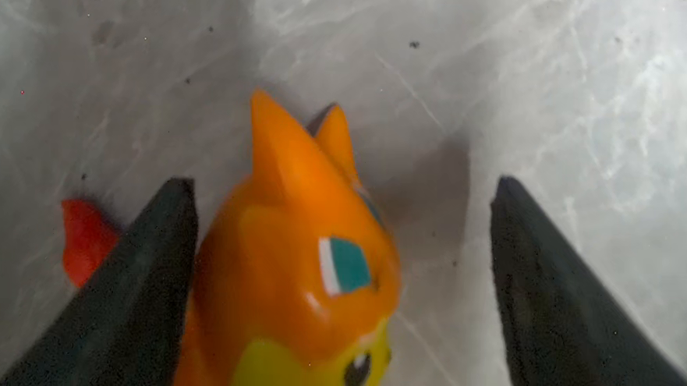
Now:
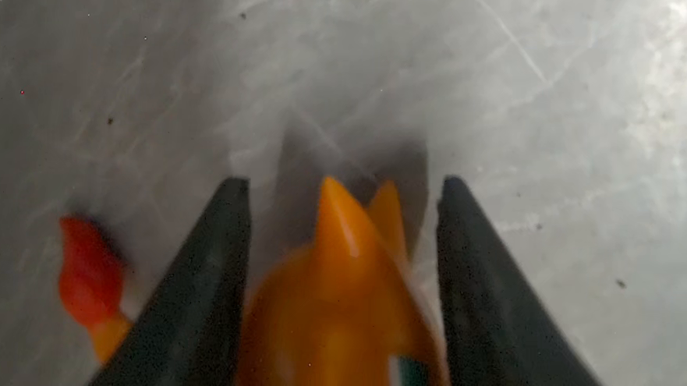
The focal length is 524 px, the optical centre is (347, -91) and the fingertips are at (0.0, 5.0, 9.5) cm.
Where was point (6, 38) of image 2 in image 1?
out of view
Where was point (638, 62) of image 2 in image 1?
[522, 113]
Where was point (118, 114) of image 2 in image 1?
[90, 170]
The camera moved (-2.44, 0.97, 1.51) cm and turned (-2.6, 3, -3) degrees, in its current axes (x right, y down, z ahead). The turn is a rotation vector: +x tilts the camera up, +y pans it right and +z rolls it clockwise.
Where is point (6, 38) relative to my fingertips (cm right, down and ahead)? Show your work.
Match in image 1: out of view, so can't triangulate
Estimated depth ≈ 12.1 cm
Right of the camera ≈ -7.8 cm
Down from the camera ≈ 2.8 cm
Offset = (right, down, depth) - fingertips = (-7.8, 2.8, 12.1) - (0.0, 5.0, 9.5) = (-7.8, -2.2, 2.6) cm
Between the fingers? no
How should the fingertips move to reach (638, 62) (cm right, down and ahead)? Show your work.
Match in image 1: (522, 113)
Lens distortion: small
Without the rotation = (522, 113) rotated by (2.6, -3, 3) degrees = (480, 91)
Parallax in x = 480 - 638 = -158 px
Pixels from centre = 480 - 347 = 133 px
Depth = (focal length · move right - pixels from centre · move ahead) / parallax = (524 · (-2.44) - 133 · 1.51) / (-158) = (-1278.56 - 200.83) / (-158) = -1479.39 / (-158) = 9.4 cm
Right of the camera = (x - centre x) · depth / focal length = (638 - 347) · 9.4 / 524 = 5.2 cm
Down from the camera = (y - centre y) · depth / focal length = (62 - (-91)) · 9.4 / 524 = 2.7 cm
Offset = (right, down, depth) - fingertips = (5.2, 2.7, 9.4) - (0.0, 5.0, 9.5) = (5.2, -2.3, -0.1) cm
Between the fingers? no
